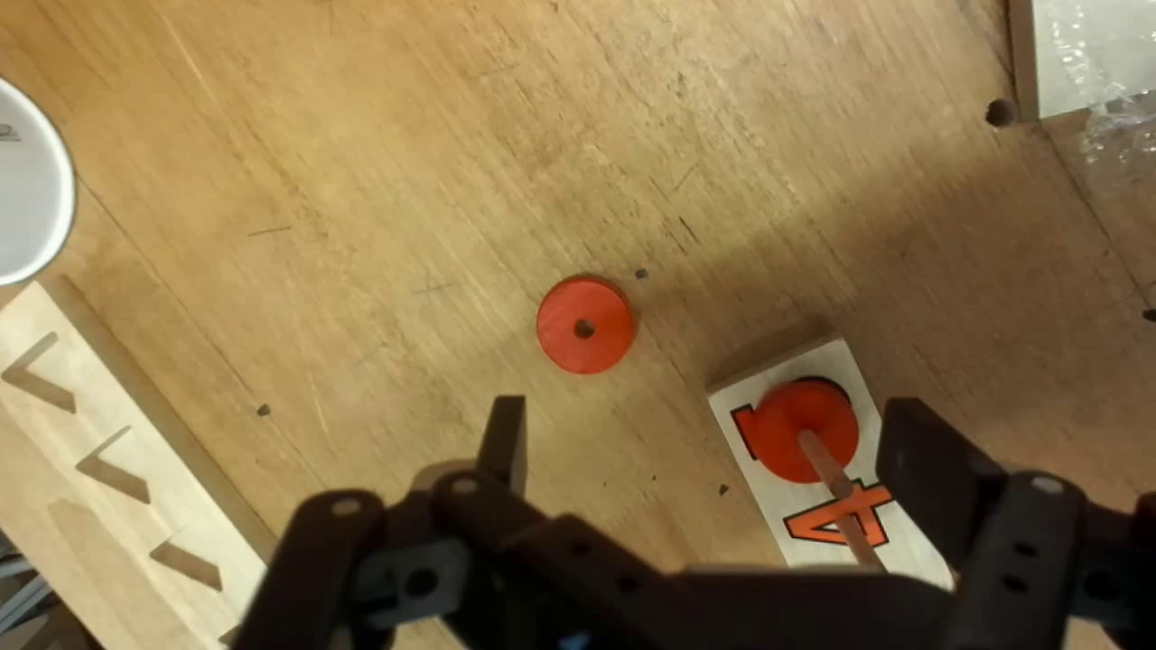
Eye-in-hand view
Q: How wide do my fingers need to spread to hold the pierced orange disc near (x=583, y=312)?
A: 3.6 centimeters
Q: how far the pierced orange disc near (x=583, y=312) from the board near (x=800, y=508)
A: About 11.1 centimeters.
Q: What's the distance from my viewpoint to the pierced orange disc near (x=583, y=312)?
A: I'd estimate 24.6 centimeters.
